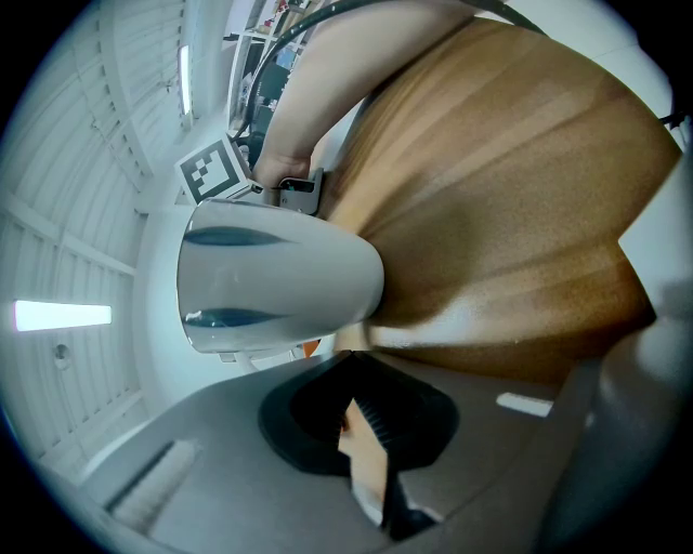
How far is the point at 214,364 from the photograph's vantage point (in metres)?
1.747
